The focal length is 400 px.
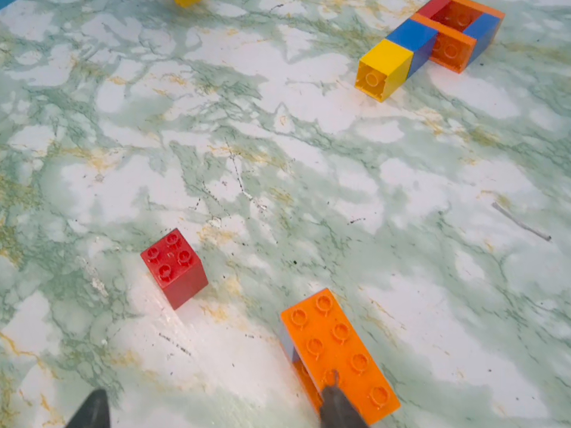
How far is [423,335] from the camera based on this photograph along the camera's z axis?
29.7cm

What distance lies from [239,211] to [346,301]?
105mm

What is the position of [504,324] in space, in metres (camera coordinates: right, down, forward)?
(0.139, 0.067, 0.306)

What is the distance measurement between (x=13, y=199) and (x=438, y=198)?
0.371 metres

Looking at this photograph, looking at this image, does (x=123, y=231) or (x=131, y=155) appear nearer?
(x=123, y=231)

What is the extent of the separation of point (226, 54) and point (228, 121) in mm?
100

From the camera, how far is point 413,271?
320 mm

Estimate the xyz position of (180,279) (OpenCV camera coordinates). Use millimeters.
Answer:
(-71, 41, 264)

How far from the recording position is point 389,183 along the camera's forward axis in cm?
36.0

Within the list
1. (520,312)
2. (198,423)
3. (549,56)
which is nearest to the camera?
(198,423)

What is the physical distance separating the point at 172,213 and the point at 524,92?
0.344m

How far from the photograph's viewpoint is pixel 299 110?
1.313ft

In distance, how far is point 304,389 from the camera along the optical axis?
0.877 ft

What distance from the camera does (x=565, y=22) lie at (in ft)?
1.575

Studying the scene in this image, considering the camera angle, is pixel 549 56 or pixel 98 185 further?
pixel 549 56

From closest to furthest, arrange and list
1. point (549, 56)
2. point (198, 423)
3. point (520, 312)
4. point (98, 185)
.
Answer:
point (198, 423), point (520, 312), point (98, 185), point (549, 56)

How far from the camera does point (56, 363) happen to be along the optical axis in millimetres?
265

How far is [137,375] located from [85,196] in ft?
0.522

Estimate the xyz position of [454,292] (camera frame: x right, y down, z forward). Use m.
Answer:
(0.113, 0.050, 0.315)

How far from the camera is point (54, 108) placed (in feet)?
1.278

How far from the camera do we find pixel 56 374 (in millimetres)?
261

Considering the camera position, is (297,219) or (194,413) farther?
(297,219)

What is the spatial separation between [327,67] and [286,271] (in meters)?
0.226
